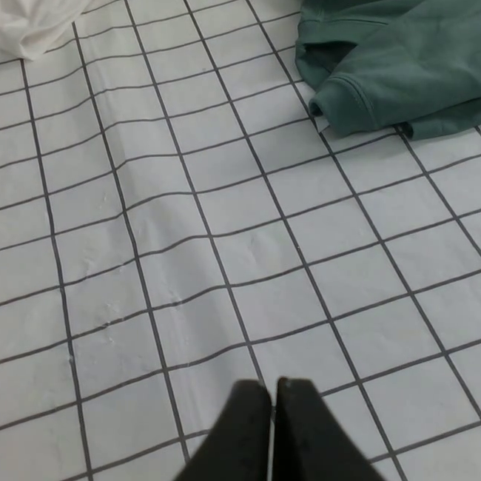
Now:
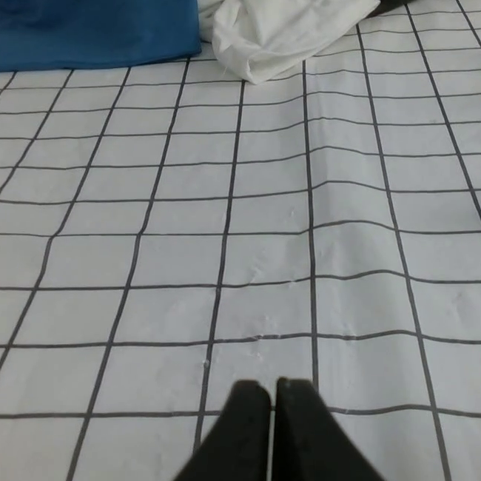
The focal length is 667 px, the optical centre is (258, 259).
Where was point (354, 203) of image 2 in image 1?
[154, 178]
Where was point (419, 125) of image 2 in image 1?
[193, 76]
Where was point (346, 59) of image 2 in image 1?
[112, 13]
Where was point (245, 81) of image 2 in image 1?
[23, 59]
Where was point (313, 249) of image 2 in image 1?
[131, 231]
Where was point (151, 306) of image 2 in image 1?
[9, 321]
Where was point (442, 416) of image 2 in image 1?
[254, 346]
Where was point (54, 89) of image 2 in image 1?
out of view
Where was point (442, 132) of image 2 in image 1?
[213, 80]
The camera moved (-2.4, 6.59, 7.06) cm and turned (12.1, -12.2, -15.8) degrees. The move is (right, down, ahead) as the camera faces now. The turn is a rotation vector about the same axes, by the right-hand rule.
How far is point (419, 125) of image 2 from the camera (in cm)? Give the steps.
Same point in image 1: (193, 76)
Lens distortion: small
Corrected for the turn = (193, 76) rotated by (-12.1, 12.2, 15.8) degrees = (366, 228)
Shift in y = 228 - 125 = 103 px
Pixels from centre = 228 - 259 = -31 px
Depth = (focal length · move down - pixels from centre · move ahead) / shift = (667 · 6.59 - (-31) · 7.06) / 103 = (4395.53 - (-218.86)) / 103 = 4614.39 / 103 = 44.8 cm
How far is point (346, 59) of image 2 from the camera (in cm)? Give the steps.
Same point in image 1: (112, 13)
Lens distortion: small
Corrected for the turn = (112, 13) rotated by (-12.1, 12.2, 15.8) degrees = (308, 156)
Shift in y = 156 - 59 = 97 px
Pixels from centre = 156 - 259 = -103 px
Depth = (focal length · move down - pixels from centre · move ahead) / shift = (667 · 6.59 - (-103) · 7.06) / 97 = (4395.53 - (-727.18)) / 97 = 5122.71 / 97 = 52.8 cm
